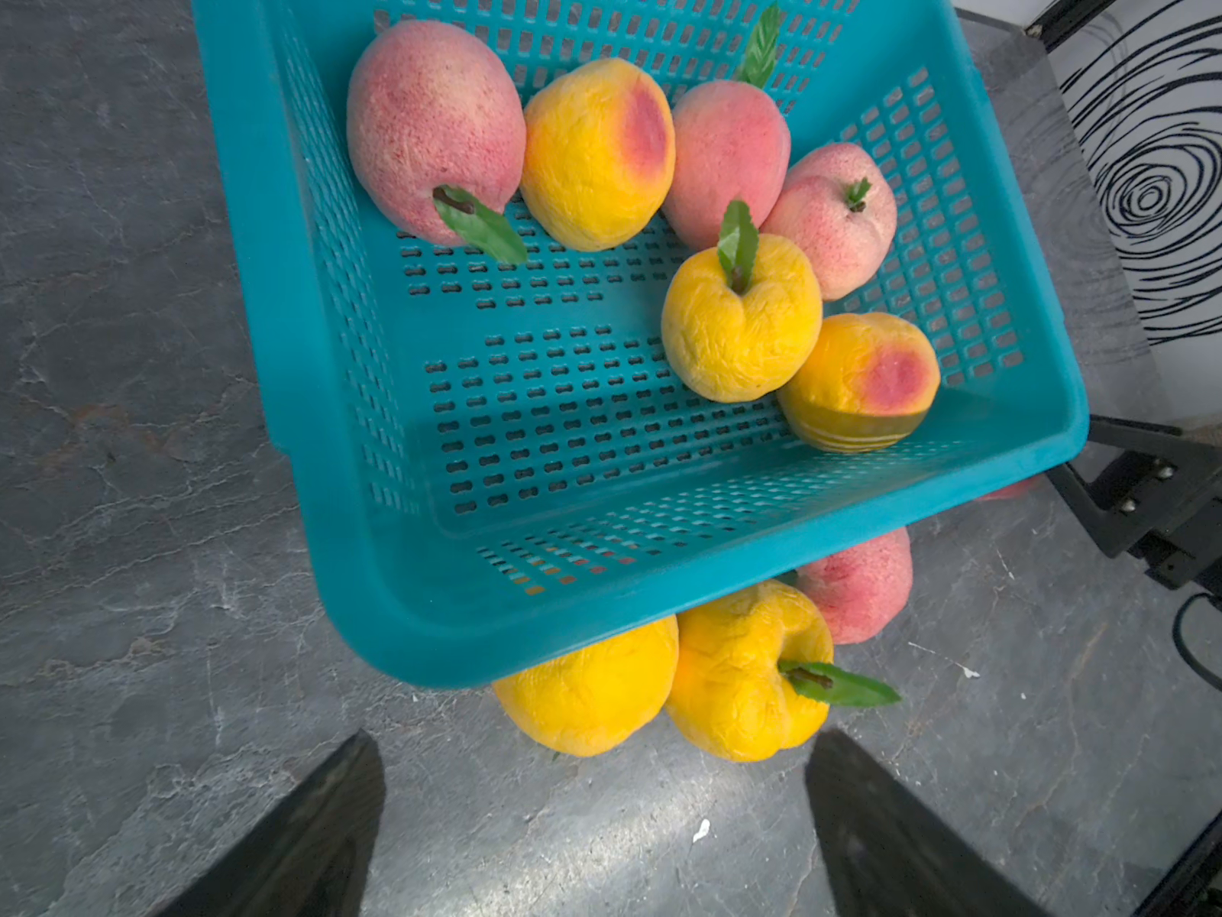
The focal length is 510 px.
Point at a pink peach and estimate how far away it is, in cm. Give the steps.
Pixel: (438, 128)
Edges: (362, 184), (505, 71)
Span in pixels = √((505 − 362)² + (184 − 71)²) = 182 px
Physical span ≈ 7.0 cm
Depth = focal length × physical span ÷ span in pixels = 510 × 7.0 ÷ 182 = 19.6 cm
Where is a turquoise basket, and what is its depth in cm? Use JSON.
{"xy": [535, 498], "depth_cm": 24.7}
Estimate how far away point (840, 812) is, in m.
0.08
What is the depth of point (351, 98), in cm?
19.3
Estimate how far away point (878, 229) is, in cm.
28.1
